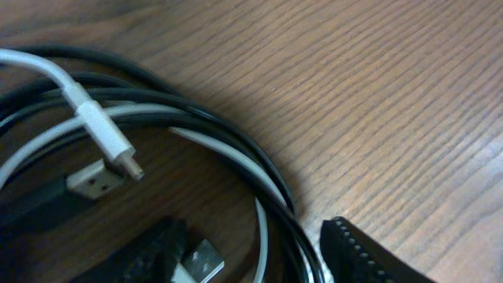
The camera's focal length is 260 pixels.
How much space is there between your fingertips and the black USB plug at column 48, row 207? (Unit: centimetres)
6.8

